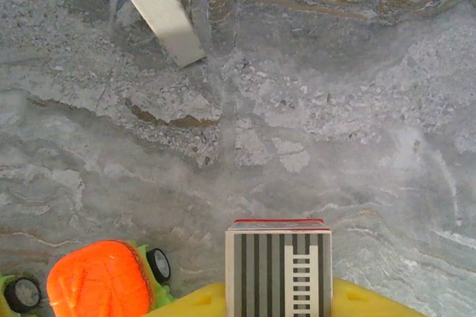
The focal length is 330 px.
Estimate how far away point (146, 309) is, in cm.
10.0
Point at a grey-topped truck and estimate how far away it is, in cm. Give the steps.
Pixel: (278, 288)
Edge pixels: (226, 299), (331, 299)
Size in the image = 331 - 226 = 105 px
Physical size ~ 2.4 cm
Depth = focal length * physical size / size in the image = 330 * 2.4 / 105 = 7.5 cm
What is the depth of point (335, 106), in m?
0.136
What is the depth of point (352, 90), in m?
0.136
